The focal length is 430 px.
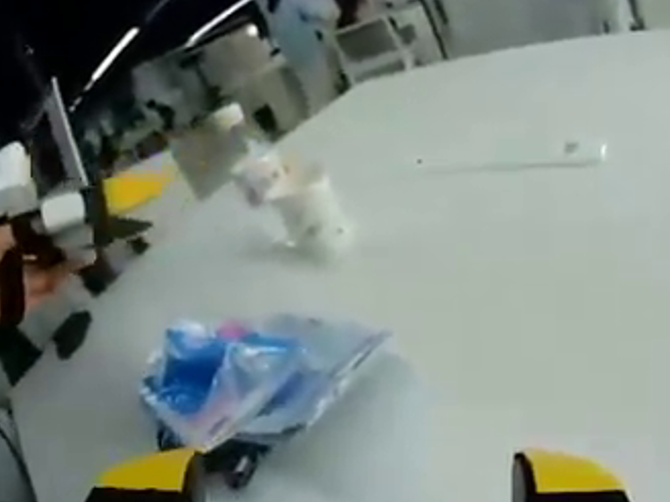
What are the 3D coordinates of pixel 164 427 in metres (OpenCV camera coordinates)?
(-0.123, 0.126, 0.275)

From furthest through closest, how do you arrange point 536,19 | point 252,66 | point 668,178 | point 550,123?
point 252,66, point 536,19, point 550,123, point 668,178

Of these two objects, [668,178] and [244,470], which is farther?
[668,178]

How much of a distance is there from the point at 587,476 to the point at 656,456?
133 millimetres

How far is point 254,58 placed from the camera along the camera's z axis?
467.5 centimetres

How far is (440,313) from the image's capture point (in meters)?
0.309

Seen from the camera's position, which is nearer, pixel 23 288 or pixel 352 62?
pixel 23 288

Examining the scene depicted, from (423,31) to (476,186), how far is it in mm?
3761

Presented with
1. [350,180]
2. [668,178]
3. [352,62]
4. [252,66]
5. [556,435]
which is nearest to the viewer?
[556,435]

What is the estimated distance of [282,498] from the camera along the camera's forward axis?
233 mm

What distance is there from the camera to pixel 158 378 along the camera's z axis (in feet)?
1.063

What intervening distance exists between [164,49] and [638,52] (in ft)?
16.870

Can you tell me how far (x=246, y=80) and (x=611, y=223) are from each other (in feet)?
16.691

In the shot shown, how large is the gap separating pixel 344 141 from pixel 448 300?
1.726ft

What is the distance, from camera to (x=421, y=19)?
363.0cm

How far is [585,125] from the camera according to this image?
438 mm

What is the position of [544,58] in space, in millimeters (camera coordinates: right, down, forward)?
(414, -390, 731)

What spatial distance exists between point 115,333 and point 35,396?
0.594 ft

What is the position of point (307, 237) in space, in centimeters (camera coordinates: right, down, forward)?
(-2.8, -1.4, 44.0)

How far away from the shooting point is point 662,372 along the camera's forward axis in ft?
0.594

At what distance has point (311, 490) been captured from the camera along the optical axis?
0.755 feet

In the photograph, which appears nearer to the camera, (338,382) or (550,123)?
(338,382)

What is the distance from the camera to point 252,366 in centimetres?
25.3
